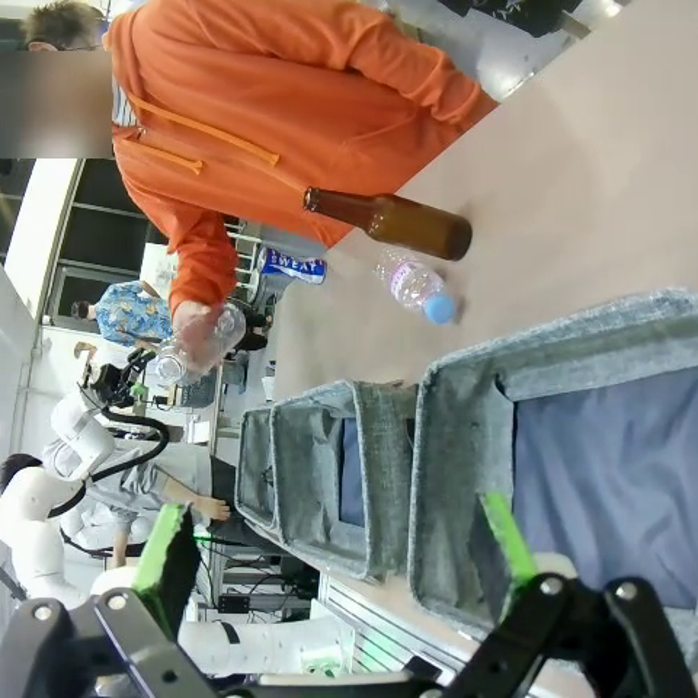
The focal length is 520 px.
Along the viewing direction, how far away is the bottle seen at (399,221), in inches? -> 21.3 in
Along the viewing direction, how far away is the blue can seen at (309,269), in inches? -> 40.4 in
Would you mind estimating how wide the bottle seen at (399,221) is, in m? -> 0.051 m
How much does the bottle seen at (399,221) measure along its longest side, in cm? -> 19.3 cm
